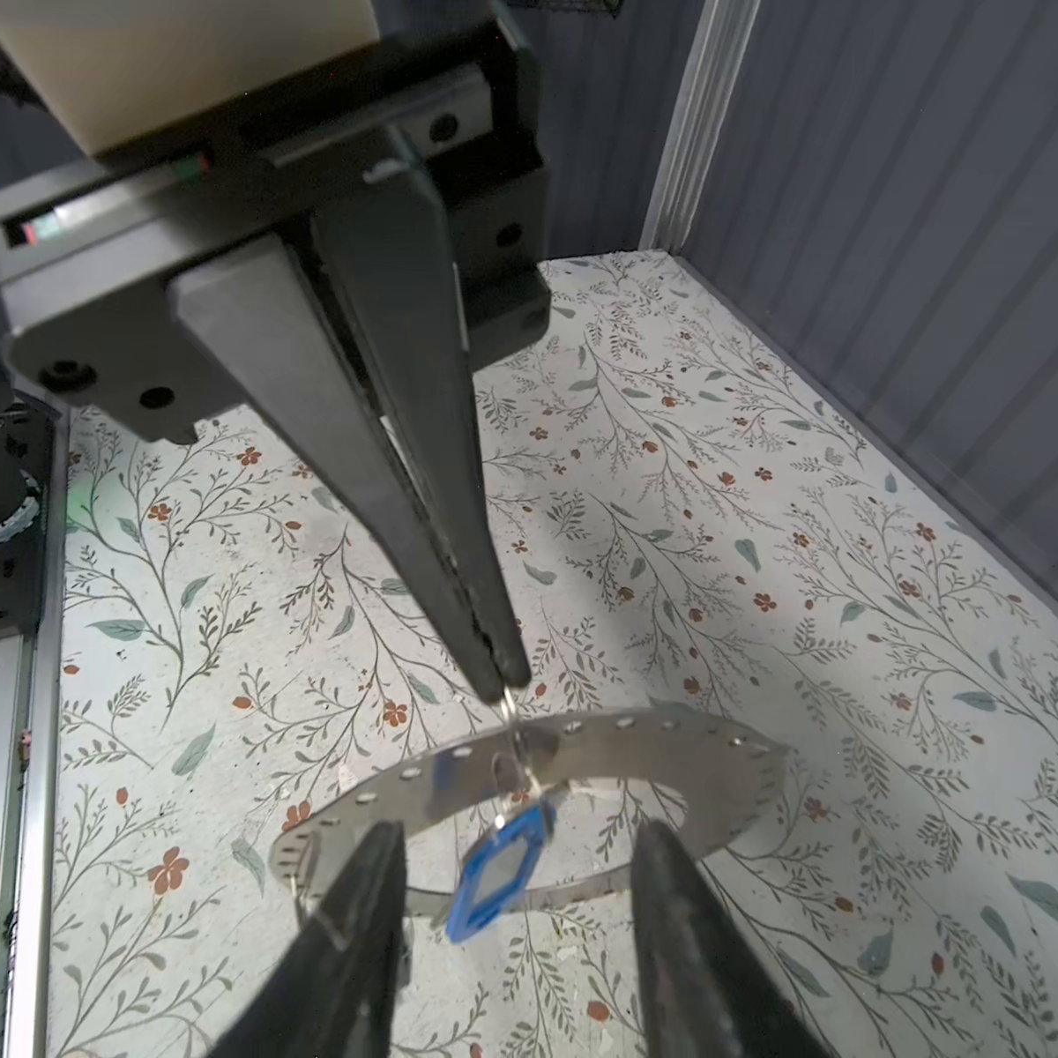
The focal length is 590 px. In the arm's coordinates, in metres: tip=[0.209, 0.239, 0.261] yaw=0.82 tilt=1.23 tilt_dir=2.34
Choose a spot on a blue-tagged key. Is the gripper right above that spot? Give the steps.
Blue-tagged key: pixel (501, 871)
Spot straight below the gripper: (494, 899)
Error right in the picture ≈ 0.001 m
Error up in the picture ≈ 0.005 m
Picture right, in the arm's axes = (cos(yaw), sin(yaw)) = (cos(0.82), sin(0.82)) = (0.682, 0.731)
Picture up, in the arm's axes = (-sin(yaw), cos(yaw)) = (-0.731, 0.682)
Move = error right × picture right + error up × picture up = 0.001 × (0.682, 0.731) + 0.005 × (-0.731, 0.682) = (-0.003, 0.004) m
Goal = tip + move = (0.209, 0.239) + (-0.003, 0.004) = (0.206, 0.243) m
Distance to move = √((-0.003)² + 0.004²) = 0.005 m
Lined up (within 0.02 m)? 0.005 < 0.02, so yes
